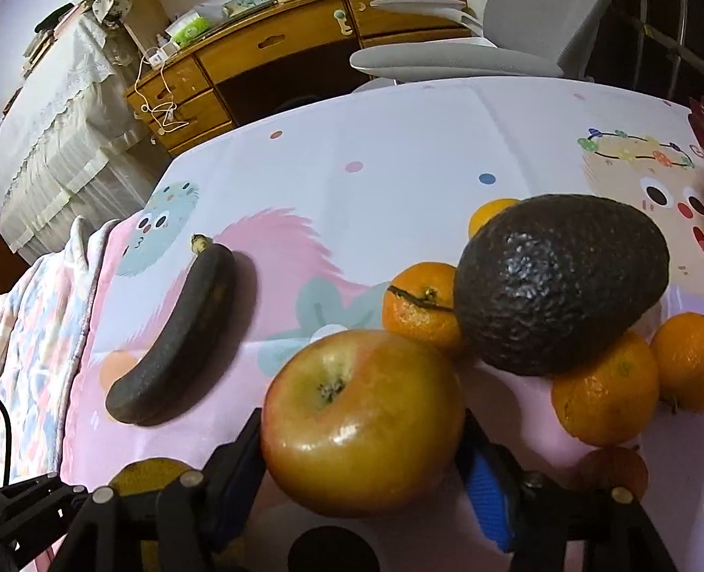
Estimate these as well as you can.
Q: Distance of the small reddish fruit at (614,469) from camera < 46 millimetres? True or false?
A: False.
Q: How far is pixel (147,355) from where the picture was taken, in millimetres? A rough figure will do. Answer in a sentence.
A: Pixel (147,355) is at a depth of 153 millimetres.
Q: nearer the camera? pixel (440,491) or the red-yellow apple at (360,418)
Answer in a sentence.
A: Comparing how far pixel (440,491) and the red-yellow apple at (360,418) are from the camera, the nearer is the red-yellow apple at (360,418).
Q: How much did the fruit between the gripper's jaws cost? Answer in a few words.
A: Can't tell from the photo
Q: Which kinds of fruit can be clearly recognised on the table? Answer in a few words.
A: Apple, avocado, banana, small oranges
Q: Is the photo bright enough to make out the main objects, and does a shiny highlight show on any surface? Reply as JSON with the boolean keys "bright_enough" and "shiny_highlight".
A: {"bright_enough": true, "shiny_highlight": true}
